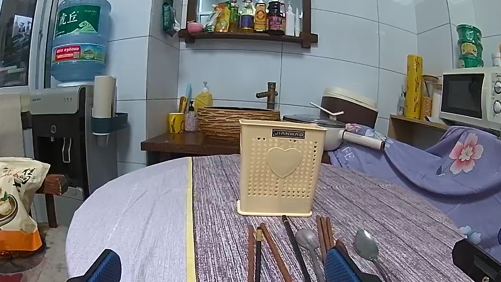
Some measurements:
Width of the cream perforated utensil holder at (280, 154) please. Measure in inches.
5.2

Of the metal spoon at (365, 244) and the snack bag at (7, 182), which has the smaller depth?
metal spoon

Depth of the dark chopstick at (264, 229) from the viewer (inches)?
14.6

